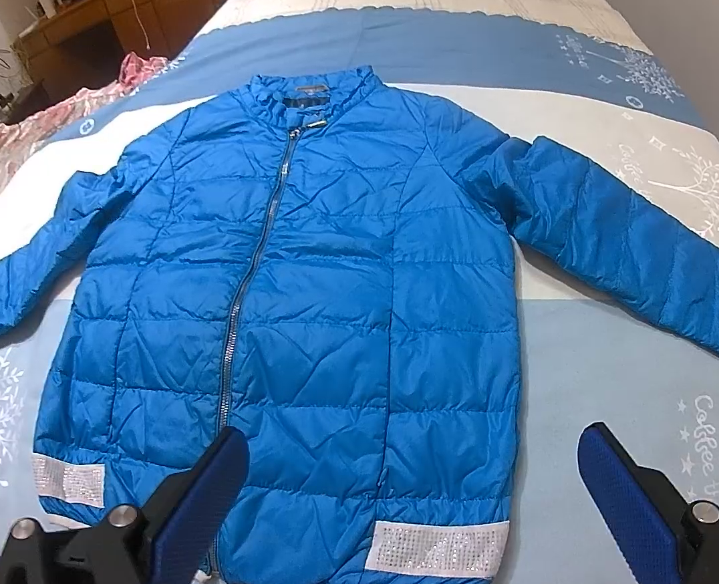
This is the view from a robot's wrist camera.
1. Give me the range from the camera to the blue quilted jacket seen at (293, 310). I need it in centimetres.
Its depth is about 31.5 cm.
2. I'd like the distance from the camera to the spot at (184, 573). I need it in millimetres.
Roughly 68 mm.
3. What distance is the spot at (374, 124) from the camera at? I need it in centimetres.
I'd estimate 44.0 cm.
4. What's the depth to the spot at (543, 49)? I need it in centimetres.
Maybe 55.2 cm.
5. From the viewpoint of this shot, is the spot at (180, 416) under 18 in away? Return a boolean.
True
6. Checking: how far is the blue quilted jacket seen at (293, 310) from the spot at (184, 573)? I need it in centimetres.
Just about 25.1 cm.
